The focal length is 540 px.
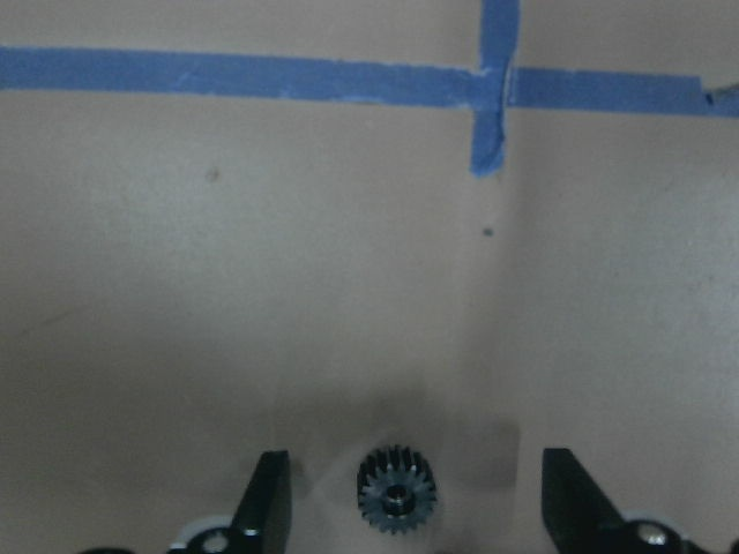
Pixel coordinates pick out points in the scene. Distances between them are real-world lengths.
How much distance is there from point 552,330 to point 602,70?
70 millimetres

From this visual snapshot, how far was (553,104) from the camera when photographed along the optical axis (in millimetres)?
139

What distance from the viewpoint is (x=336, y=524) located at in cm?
15.7

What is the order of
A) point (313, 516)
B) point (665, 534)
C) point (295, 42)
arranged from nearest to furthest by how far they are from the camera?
point (665, 534)
point (295, 42)
point (313, 516)

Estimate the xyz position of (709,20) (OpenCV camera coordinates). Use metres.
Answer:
(0.087, -0.067, 0.137)

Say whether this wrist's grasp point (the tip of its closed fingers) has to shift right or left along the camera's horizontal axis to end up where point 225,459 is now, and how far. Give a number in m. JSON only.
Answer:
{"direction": "left", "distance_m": 0.054}

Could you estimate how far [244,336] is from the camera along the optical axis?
0.14 m

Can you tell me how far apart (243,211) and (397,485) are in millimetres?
86

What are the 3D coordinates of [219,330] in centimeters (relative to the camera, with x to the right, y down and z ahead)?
(-4.1, 1.4, 14.4)

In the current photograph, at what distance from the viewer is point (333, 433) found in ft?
0.50

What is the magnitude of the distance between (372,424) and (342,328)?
0.097 ft

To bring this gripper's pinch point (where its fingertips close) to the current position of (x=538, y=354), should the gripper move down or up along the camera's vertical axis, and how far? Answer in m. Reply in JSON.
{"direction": "up", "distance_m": 0.036}

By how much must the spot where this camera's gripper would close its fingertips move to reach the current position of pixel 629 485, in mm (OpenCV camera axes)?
(65, 5, 0)

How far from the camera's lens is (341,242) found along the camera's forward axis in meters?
0.14

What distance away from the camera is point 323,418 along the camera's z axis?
151 millimetres

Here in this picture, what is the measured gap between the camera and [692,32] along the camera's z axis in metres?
0.14

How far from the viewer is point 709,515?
0.16 meters

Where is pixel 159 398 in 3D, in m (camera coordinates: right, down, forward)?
(-0.058, 0.033, 0.146)

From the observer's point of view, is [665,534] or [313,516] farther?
[313,516]

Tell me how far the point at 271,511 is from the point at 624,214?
118 mm

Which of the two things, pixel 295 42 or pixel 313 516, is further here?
pixel 313 516

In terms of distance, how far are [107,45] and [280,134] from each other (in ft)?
0.15

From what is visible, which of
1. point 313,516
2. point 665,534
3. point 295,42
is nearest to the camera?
point 665,534

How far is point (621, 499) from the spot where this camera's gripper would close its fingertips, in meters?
0.06

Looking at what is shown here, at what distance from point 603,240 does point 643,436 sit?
0.06m

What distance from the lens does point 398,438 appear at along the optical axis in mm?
153
